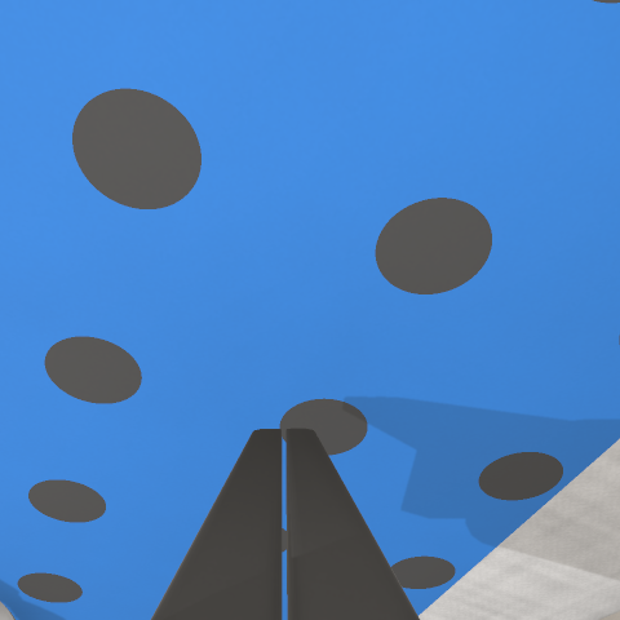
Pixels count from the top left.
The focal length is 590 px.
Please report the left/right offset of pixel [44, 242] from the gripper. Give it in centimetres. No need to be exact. Approximately 4 cm left.
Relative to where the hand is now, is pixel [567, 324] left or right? Pretty sure it's right.
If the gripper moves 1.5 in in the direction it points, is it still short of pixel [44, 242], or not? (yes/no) No
